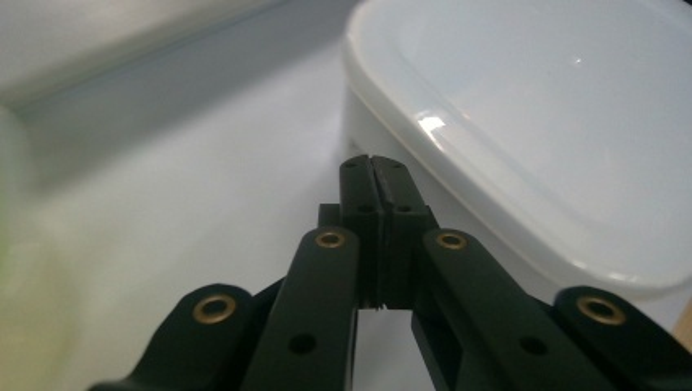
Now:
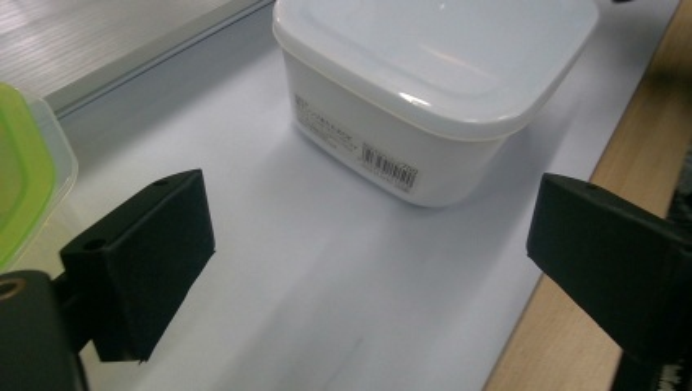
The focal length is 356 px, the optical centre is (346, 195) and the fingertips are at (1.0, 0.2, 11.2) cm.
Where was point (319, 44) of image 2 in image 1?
[398, 98]
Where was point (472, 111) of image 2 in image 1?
[592, 253]
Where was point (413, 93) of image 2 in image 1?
[515, 200]
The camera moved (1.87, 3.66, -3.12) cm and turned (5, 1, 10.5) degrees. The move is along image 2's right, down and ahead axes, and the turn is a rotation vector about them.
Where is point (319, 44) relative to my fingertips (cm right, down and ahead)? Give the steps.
Same point in image 1: (398, 98)
Lens distortion: small
With the camera's turn undone = (398, 98) rotated by (-5, -1, -10.5) degrees = (375, 124)
Parallax in y = 124 − 44 = 80 px
Pixels from centre = 124 − 195 = -71 px
Depth = (focal length × move down − pixels from centre × move ahead) ÷ parallax = (356 × 3.66 − (-71) × (-3.12)) ÷ 80 = (1302.96 − 221.52) ÷ 80 = 1081.44 ÷ 80 = 13.5 cm
Right of the camera = (x − centre x) × depth ÷ focal length = (319 − 346) × 13.5 ÷ 356 = -1.0 cm
Down from the camera = (y − centre y) × depth ÷ focal length = (44 − 195) × 13.5 ÷ 356 = -5.7 cm
From the fingertips = (right, down, depth) − fingertips = (-1.0, -5.7, 13.5) − (1.0, 0.2, 11.2) = (-2.0, -5.9, 2.3) cm
If I closed now, would that point be between the fingertips? no
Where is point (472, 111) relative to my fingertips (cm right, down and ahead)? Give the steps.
Same point in image 1: (592, 253)
Lens distortion: small
With the camera's turn undone = (592, 253) rotated by (-5, -1, -10.5) degrees = (595, 239)
Parallax in y = 239 − 111 = 128 px
Pixels from centre = 239 − 195 = 44 px
Depth = (focal length × move down − pixels from centre × move ahead) ÷ parallax = (356 × 3.66 − 44 × (-3.12)) ÷ 128 = (1302.96 − (-137.28)) ÷ 128 = 1440.24 ÷ 128 = 11.3 cm
Right of the camera = (x − centre x) × depth ÷ focal length = (472 − 346) × 11.3 ÷ 356 = 4.0 cm
Down from the camera = (y − centre y) × depth ÷ focal length = (111 − 195) × 11.3 ÷ 356 = -2.7 cm
From the fingertips = (right, down, depth) − fingertips = (4.0, -2.7, 11.3) − (1.0, 0.2, 11.2) = (3.0, -2.9, 0.1) cm
If I closed now, would that point be between the fingertips? no
